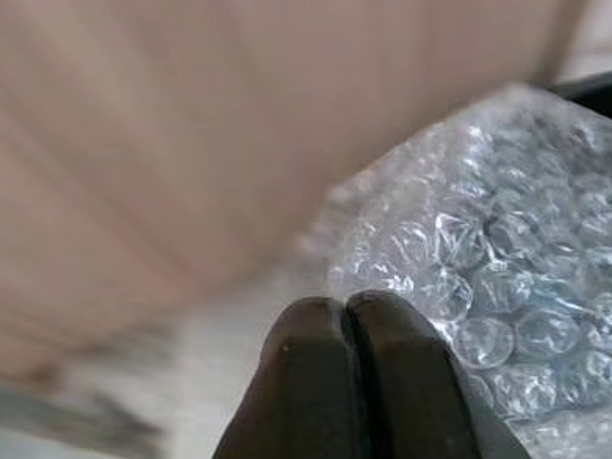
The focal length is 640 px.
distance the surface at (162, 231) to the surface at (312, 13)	8.4 in.
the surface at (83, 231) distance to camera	17.4 in.
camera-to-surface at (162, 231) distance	19.0 in.
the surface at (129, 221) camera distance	17.9 in.
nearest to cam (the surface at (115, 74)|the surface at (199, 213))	The surface at (115, 74).
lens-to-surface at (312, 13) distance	13.5 in.
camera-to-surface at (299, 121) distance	16.6 in.
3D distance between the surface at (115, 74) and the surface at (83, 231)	6.0 in.
